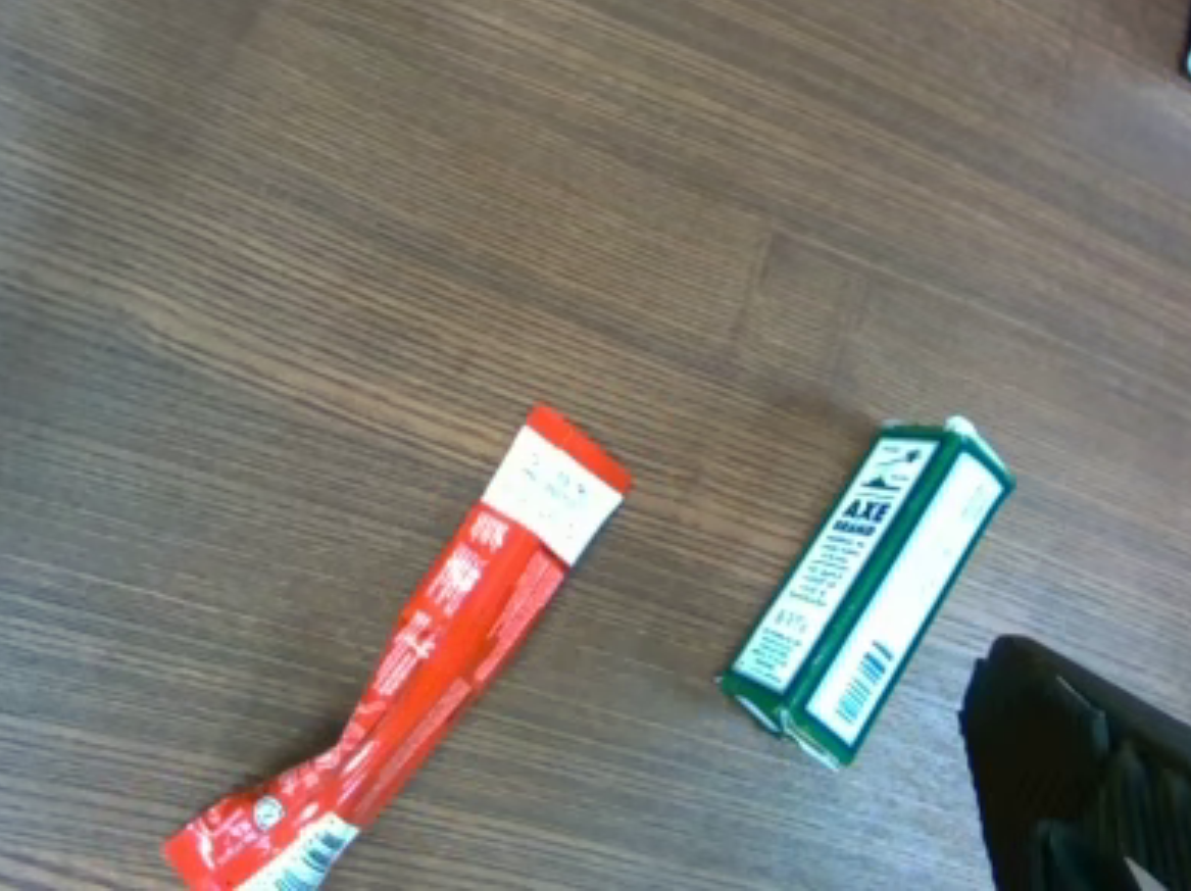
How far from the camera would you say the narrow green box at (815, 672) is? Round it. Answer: 10 in.
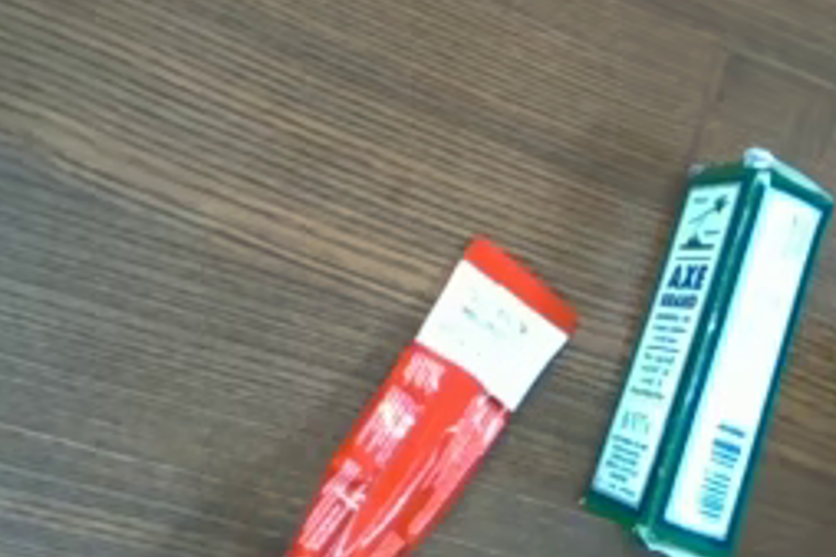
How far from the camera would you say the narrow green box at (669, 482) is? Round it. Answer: 10 in.
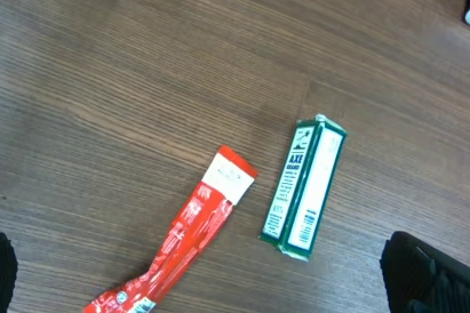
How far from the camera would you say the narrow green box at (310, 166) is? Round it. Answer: 10 in.
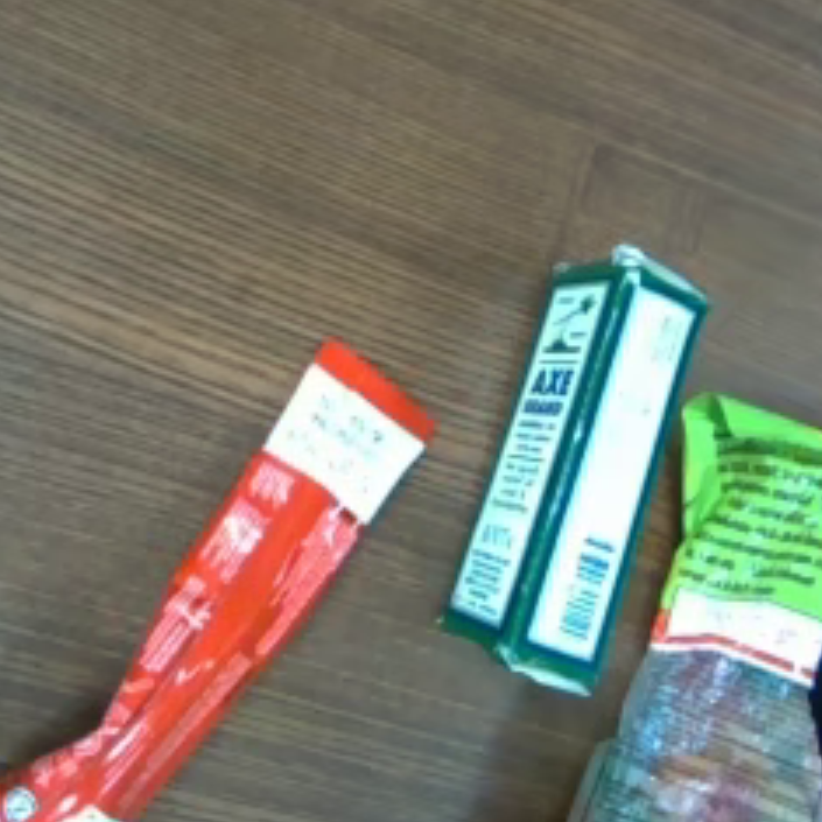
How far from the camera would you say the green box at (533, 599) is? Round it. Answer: 10 in.
